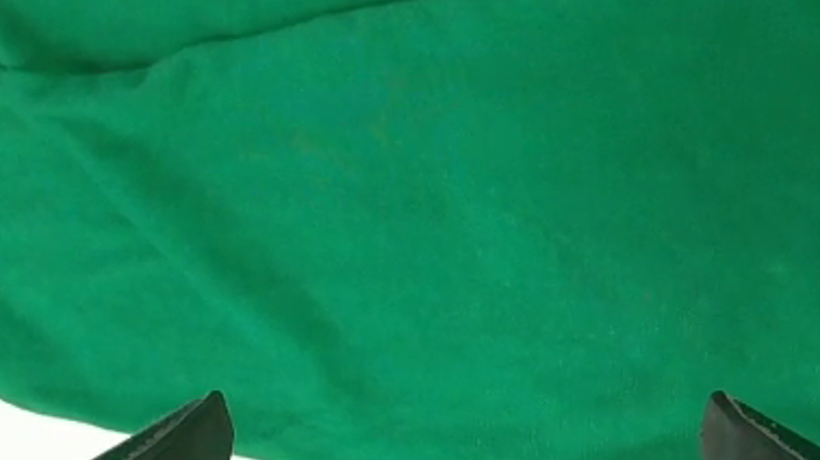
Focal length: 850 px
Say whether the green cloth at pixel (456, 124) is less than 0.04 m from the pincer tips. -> No
